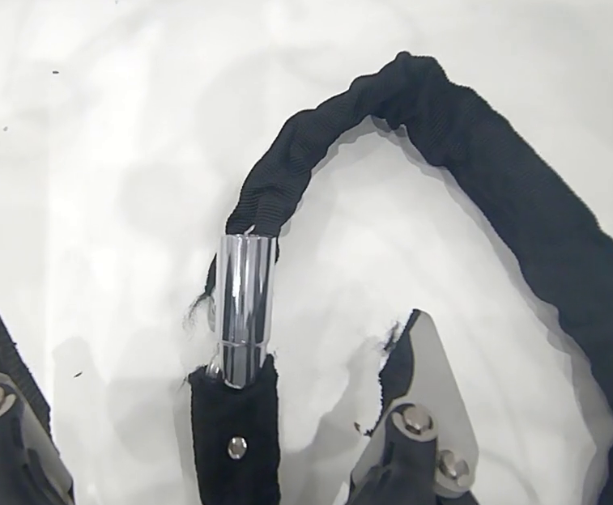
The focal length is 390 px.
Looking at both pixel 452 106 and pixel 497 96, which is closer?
pixel 452 106

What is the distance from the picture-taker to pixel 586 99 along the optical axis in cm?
21.9

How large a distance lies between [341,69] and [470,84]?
0.063 meters

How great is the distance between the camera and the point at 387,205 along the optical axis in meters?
0.185

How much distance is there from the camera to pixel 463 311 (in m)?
0.168

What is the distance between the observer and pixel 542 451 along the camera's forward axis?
0.149m

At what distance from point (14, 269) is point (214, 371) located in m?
0.114

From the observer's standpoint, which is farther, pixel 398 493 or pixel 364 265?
pixel 364 265

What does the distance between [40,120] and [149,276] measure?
0.117 m

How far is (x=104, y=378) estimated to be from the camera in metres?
0.140

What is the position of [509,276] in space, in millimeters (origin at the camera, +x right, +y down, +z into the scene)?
(81, 10, 176)

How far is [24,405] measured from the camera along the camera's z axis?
0.068 meters

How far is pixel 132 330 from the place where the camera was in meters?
0.150

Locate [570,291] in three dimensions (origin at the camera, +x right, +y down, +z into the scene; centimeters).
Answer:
(9.2, 1.4, 15.6)

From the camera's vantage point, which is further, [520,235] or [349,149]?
[349,149]

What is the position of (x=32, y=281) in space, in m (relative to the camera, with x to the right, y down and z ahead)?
(-0.124, 0.012, 0.154)

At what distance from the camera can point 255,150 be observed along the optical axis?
0.630ft

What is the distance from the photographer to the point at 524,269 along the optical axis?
0.567 feet

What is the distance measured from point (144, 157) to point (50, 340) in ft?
0.325

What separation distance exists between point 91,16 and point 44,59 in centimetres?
4.1

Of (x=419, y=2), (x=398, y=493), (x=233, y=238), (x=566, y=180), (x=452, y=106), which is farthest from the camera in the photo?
(x=419, y=2)

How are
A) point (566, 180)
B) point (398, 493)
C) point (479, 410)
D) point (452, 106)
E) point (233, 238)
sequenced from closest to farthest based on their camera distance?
point (398, 493), point (233, 238), point (479, 410), point (452, 106), point (566, 180)

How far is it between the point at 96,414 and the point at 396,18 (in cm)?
25.0
